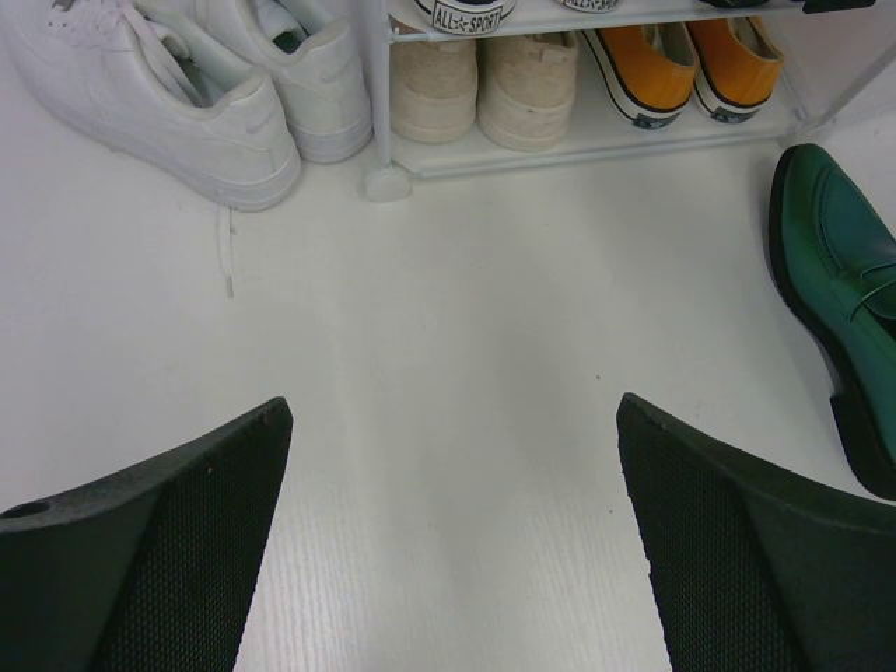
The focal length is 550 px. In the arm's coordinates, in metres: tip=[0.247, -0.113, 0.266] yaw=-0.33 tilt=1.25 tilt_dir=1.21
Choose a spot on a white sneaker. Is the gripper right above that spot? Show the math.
White sneaker: pixel (305, 48)
Where the gripper would land: (414, 493)
Offset right in the picture: about -0.084 m
Offset up in the picture: about 0.275 m
Picture right, in the arm's axes = (cos(yaw), sin(yaw)) = (cos(-0.33), sin(-0.33)) = (0.946, -0.324)
Picture up, in the arm's axes = (-sin(yaw), cos(yaw)) = (0.324, 0.946)
Move = offset right * picture right + offset up * picture up = -0.084 * (0.946, -0.324) + 0.275 * (0.324, 0.946) = (0.010, 0.287) m
Goal = tip + move = (0.247, -0.113) + (0.010, 0.287) = (0.257, 0.174) m
Length of the move = sqrt(0.010^2 + 0.287^2) = 0.287 m
Lined up (within 0.02 m)? 0.287 >= 0.02, so no
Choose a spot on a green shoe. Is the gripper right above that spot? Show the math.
Green shoe: pixel (832, 248)
Where the gripper would land: (414, 493)
Offset right in the picture: about 0.321 m
Offset up in the picture: about 0.182 m
Picture right, in the arm's axes = (cos(yaw), sin(yaw)) = (cos(-0.33), sin(-0.33)) = (0.946, -0.324)
Picture up, in the arm's axes = (-sin(yaw), cos(yaw)) = (0.324, 0.946)
Move = offset right * picture right + offset up * picture up = 0.321 * (0.946, -0.324) + 0.182 * (0.324, 0.946) = (0.363, 0.068) m
Goal = tip + move = (0.247, -0.113) + (0.363, 0.068) = (0.610, -0.045) m
Length of the move = sqrt(0.363^2 + 0.068^2) = 0.369 m
Lined up (within 0.02 m)? 0.369 >= 0.02, so no
